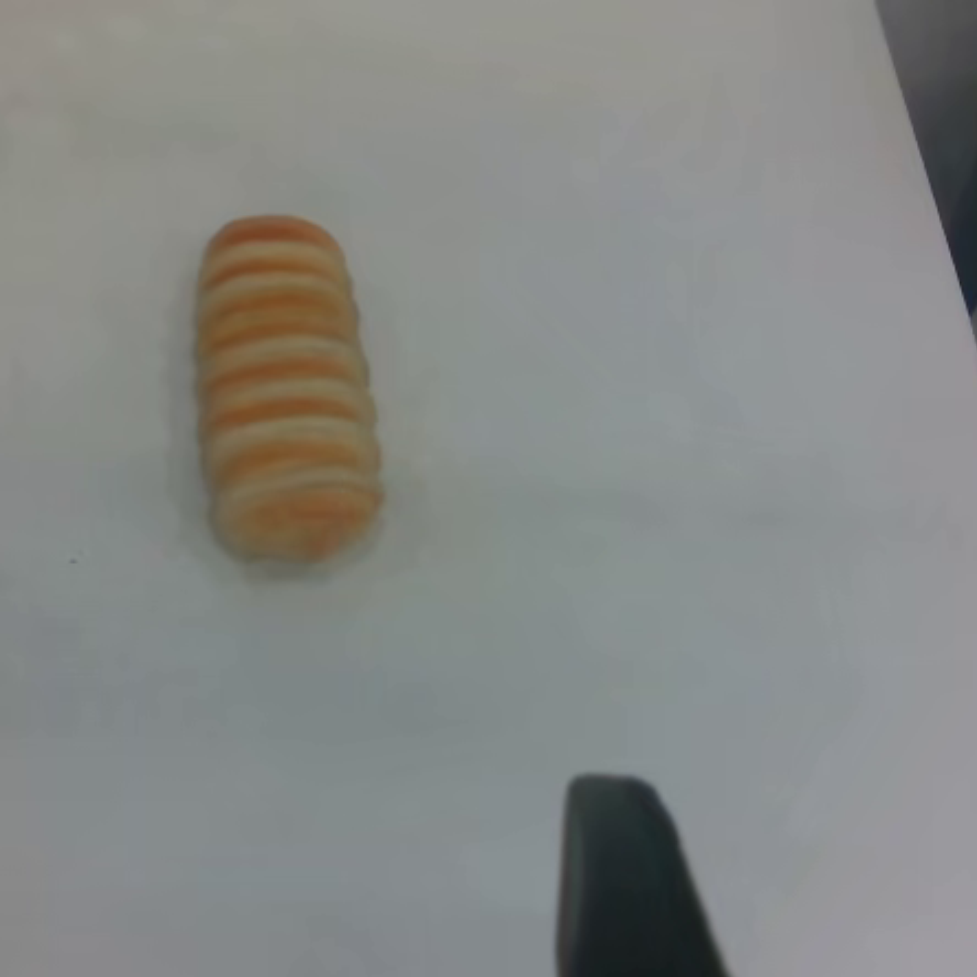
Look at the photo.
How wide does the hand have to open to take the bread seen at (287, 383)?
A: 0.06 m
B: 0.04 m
A
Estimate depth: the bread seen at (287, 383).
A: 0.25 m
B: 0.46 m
B
